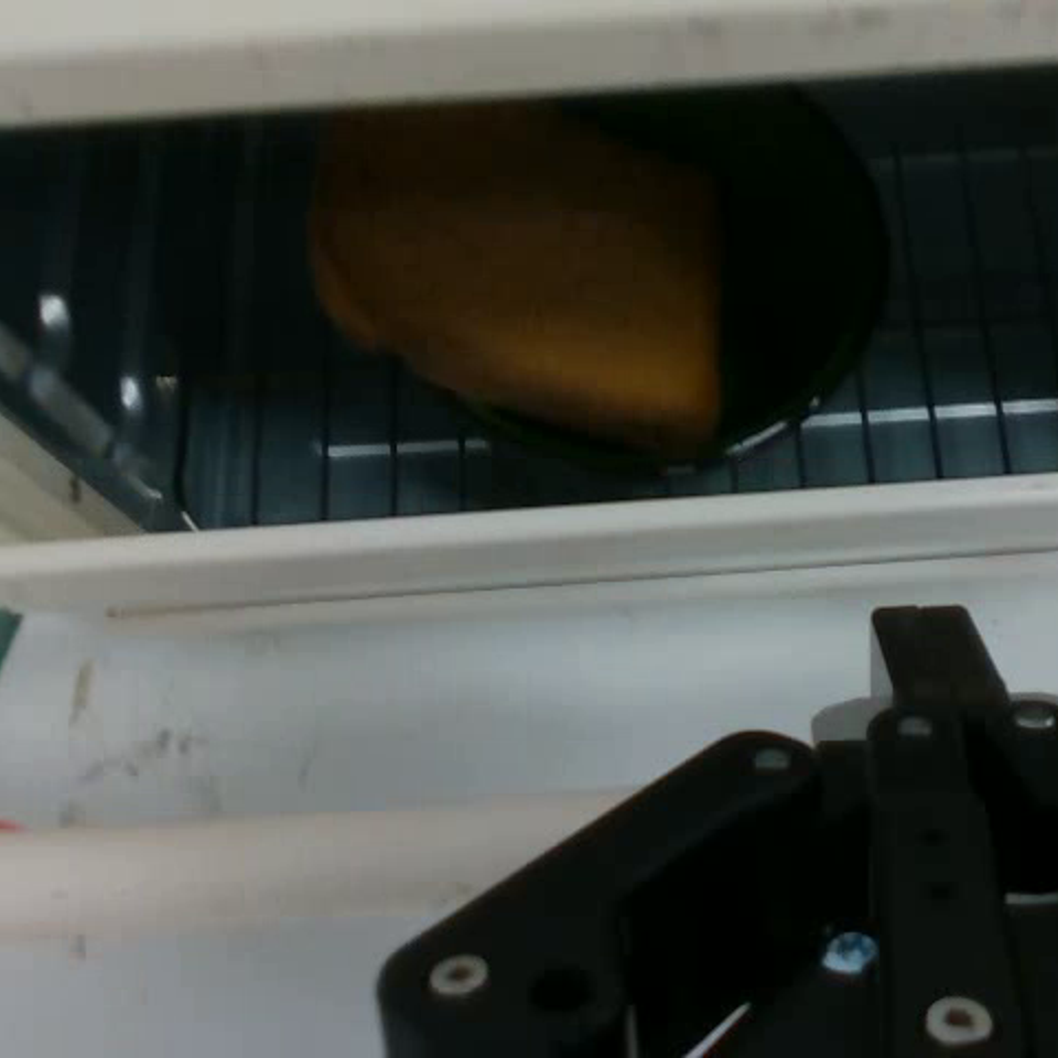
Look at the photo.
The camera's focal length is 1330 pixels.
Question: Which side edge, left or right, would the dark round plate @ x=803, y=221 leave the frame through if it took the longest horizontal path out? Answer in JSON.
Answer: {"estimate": "left"}

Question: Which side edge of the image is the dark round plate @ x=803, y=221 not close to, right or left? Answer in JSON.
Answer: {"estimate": "left"}

